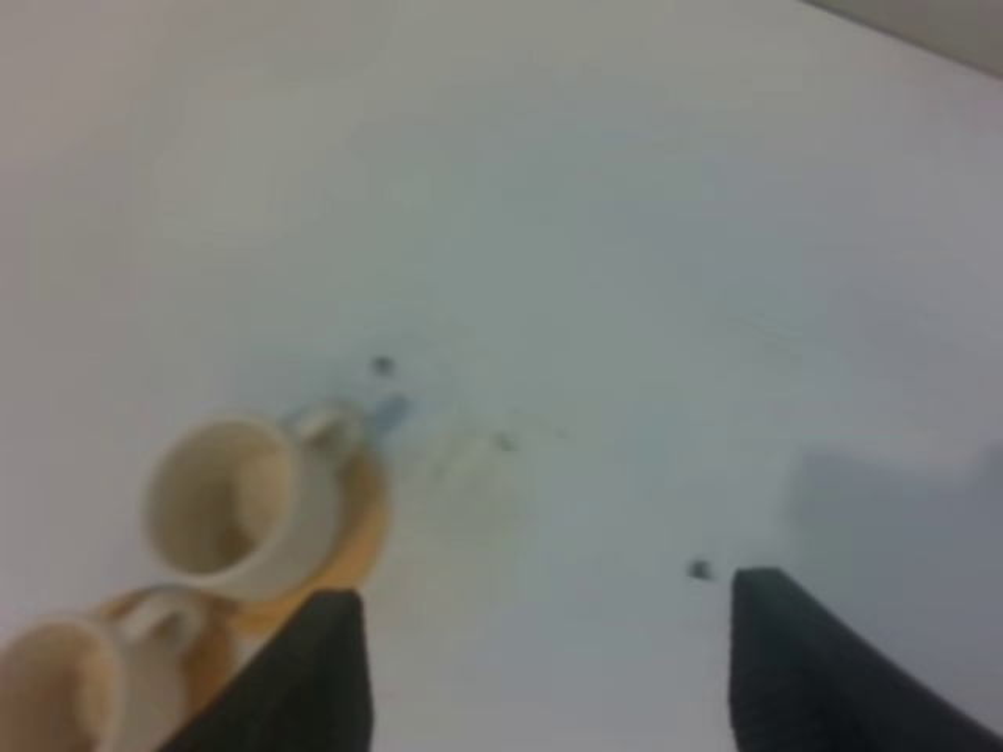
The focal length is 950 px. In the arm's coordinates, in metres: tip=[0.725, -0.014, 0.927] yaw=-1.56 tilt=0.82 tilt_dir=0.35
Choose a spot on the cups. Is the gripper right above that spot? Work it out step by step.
Cups: at (55, 691)
Spot straight below the gripper: (692, 686)
Offset right in the image ≈ -0.182 m
Offset up in the image ≈ 0.001 m
Image right, in the arm's axes = (cos(yaw), sin(yaw)) = (cos(-1.56), sin(-1.56)) = (0.011, -1.000)
Image up, in the arm's axes = (-sin(yaw), cos(yaw)) = (1.000, 0.011)
Move = offset right * image right + offset up * image up = -0.182 * (0.011, -1.000) + 0.001 * (1.000, 0.011) = (-0.001, 0.182) m
New position = tip + move = (0.725, -0.014) + (-0.001, 0.182) = (0.724, 0.168) m
Distance to move = sqrt((-0.001)^2 + 0.182^2) = 0.182 m
Lined up (within 0.02 m)? 0.182 >= 0.02, so no
